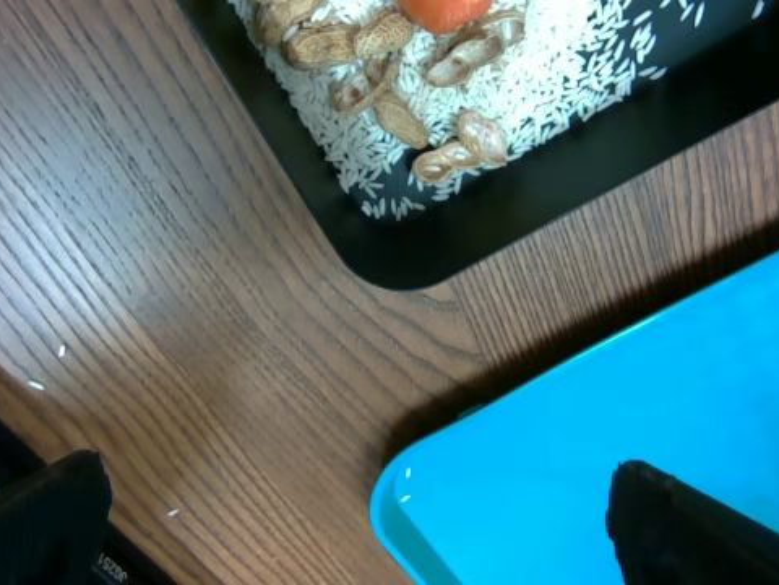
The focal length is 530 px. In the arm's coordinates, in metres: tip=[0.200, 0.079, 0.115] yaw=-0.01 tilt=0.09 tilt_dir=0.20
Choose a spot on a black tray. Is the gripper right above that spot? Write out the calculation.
Black tray: at (739, 65)
Where the gripper would land: (331, 247)
Offset right in the picture: about 0.133 m
Offset up in the picture: about 0.067 m
Picture right, in the arm's axes = (cos(yaw), sin(yaw)) = (cos(-0.01), sin(-0.01)) = (1.000, -0.010)
Picture up, in the arm's axes = (-sin(yaw), cos(yaw)) = (0.010, 1.000)
Move = offset right * picture right + offset up * picture up = 0.133 * (1.000, -0.010) + 0.067 * (0.010, 1.000) = (0.134, 0.066) m
New position = tip + move = (0.200, 0.079) + (0.134, 0.066) = (0.334, 0.145) m
Distance to move = sqrt(0.134^2 + 0.066^2) = 0.149 m
Lined up (within 0.02 m)? 0.149 >= 0.02, so no
